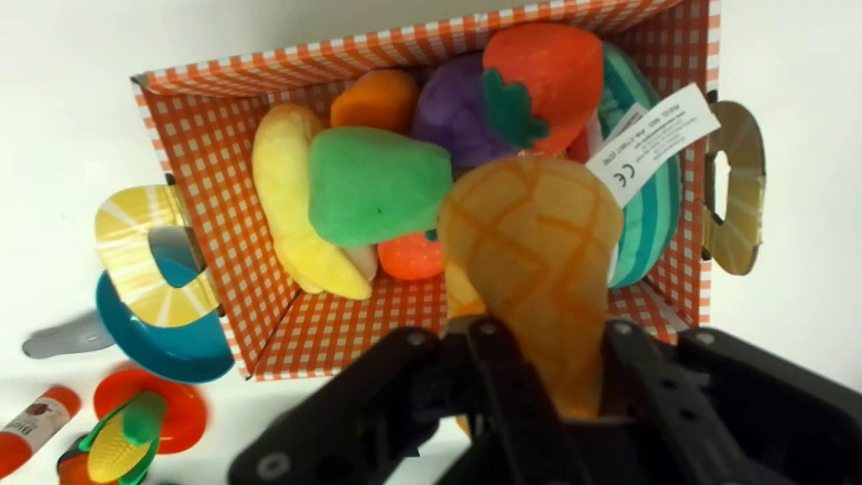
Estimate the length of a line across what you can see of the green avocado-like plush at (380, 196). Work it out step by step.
Physical span ~ 5.6 cm
Edge pixels: (380, 130), (380, 242)
Span in pixels = 242 - 130 = 112 px
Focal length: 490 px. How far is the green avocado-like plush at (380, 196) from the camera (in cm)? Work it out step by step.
Distance = focal length * physical span / span in pixels = 490 * 5.6 / 112 = 24.5 cm
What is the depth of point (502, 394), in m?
0.093
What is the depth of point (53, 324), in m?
0.424
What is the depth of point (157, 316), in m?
0.261
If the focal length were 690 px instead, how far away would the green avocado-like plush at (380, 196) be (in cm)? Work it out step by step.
Distance = focal length * physical span / span in pixels = 690 * 5.6 / 112 = 34.5 cm
